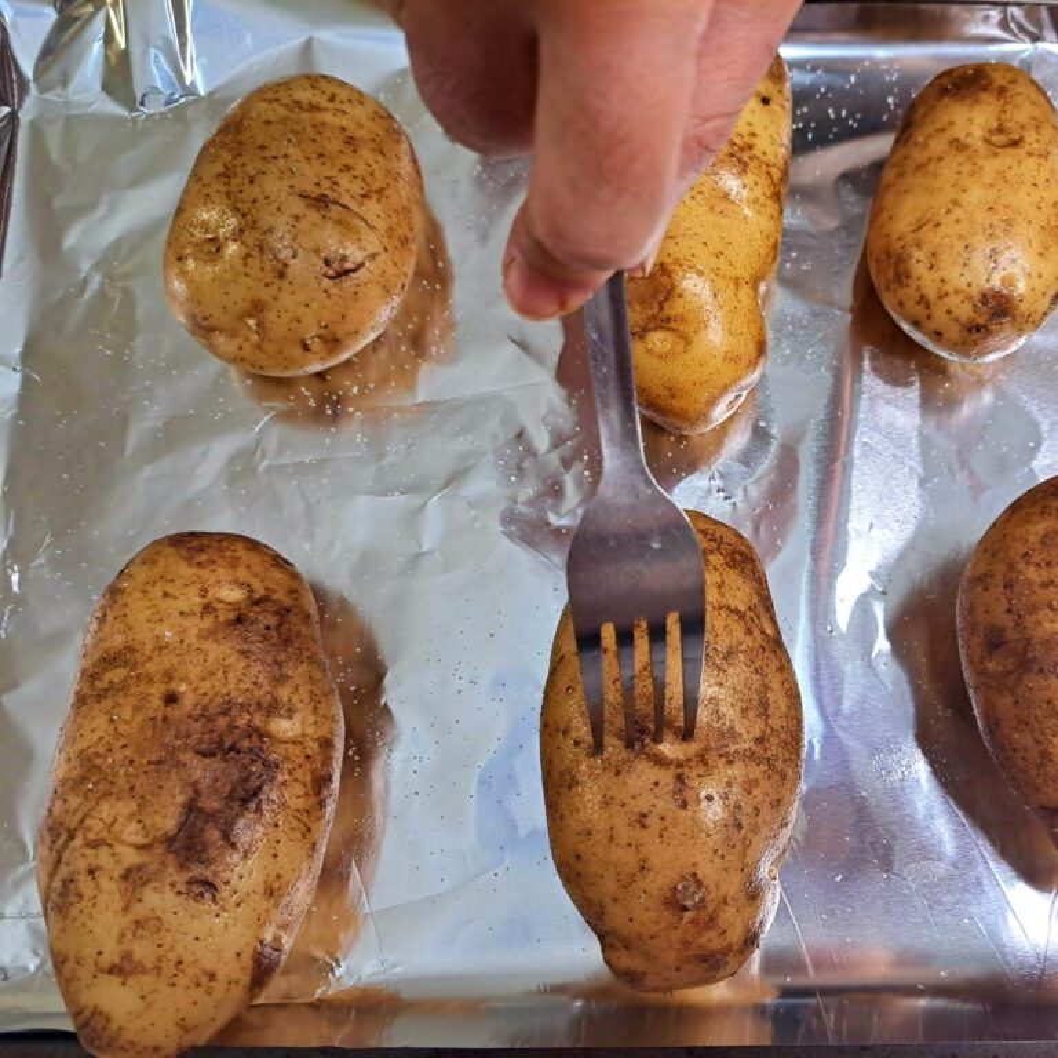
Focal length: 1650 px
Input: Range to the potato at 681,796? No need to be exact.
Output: About 32 cm
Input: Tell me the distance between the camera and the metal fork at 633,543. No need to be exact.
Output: About 32 cm
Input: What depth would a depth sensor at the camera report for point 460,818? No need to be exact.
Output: About 37 cm
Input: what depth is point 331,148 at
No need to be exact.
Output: About 36 cm
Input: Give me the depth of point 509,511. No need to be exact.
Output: About 39 cm
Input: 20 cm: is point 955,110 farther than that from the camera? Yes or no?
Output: Yes
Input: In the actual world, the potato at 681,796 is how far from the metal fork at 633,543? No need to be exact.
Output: About 5 cm
